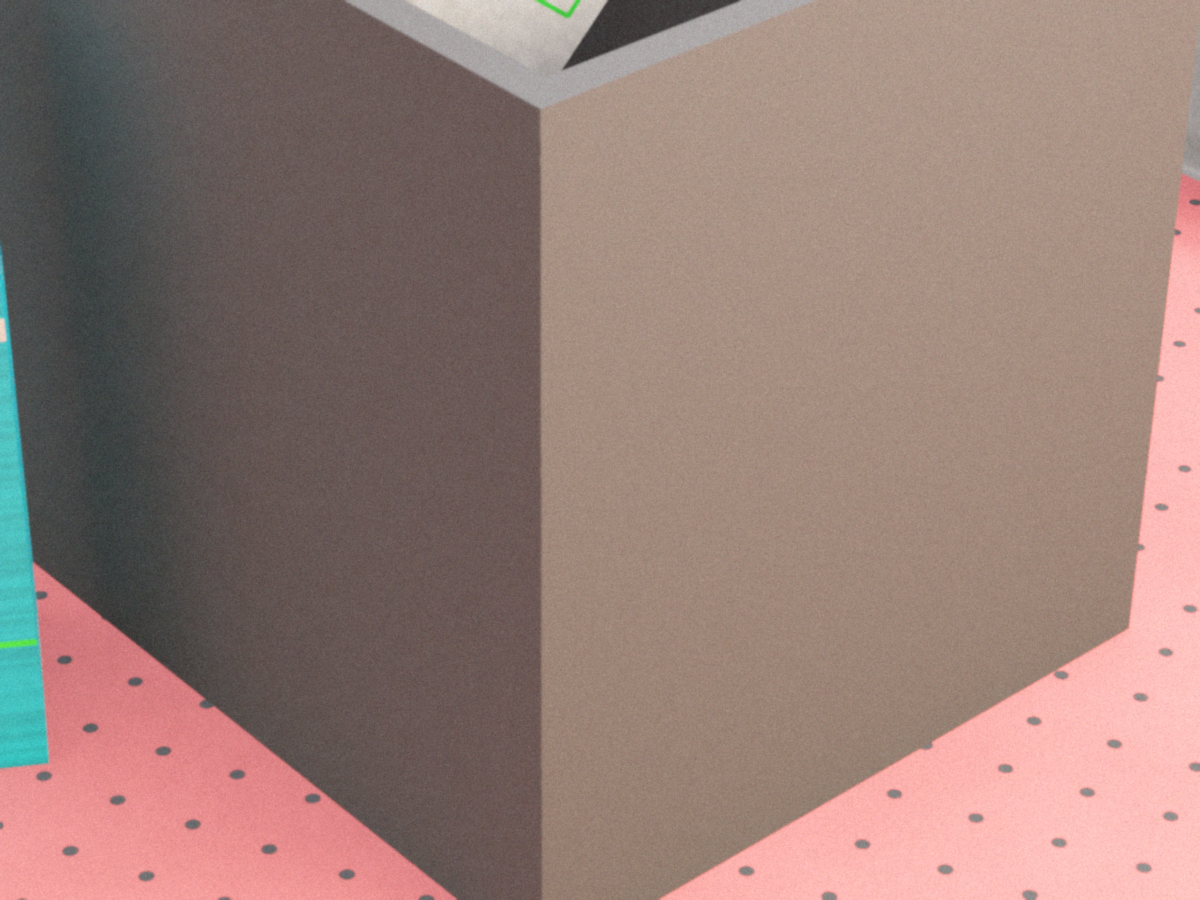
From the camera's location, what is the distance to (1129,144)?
79.9 cm

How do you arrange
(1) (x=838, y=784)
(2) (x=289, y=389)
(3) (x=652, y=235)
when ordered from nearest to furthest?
1. (3) (x=652, y=235)
2. (2) (x=289, y=389)
3. (1) (x=838, y=784)

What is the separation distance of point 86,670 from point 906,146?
26.6 cm

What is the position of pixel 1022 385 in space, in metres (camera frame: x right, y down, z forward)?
(0.100, -0.015, 0.812)

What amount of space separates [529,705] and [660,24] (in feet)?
0.848

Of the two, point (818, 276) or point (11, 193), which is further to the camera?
point (11, 193)

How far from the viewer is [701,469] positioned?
74.3 cm

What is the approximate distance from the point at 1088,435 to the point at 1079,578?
0.145 feet

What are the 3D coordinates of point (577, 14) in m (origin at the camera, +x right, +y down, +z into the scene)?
(-0.005, -0.102, 0.805)

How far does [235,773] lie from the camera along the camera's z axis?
2.757 feet

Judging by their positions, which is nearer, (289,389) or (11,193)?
(289,389)

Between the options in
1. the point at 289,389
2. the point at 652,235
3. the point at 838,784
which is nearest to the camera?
the point at 652,235

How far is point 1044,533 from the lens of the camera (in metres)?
0.846

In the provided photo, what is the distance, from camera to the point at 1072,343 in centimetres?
81.9

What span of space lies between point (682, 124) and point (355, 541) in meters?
0.142

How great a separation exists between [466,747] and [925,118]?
174 mm

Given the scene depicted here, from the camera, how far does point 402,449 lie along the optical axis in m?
0.747

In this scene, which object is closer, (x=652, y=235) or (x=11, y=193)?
(x=652, y=235)

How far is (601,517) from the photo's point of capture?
0.727m

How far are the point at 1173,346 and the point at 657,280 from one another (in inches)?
13.45

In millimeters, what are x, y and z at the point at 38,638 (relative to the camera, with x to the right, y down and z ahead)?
(-140, 47, 857)

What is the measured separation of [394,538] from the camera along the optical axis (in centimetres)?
76.4

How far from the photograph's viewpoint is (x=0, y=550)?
2.642ft
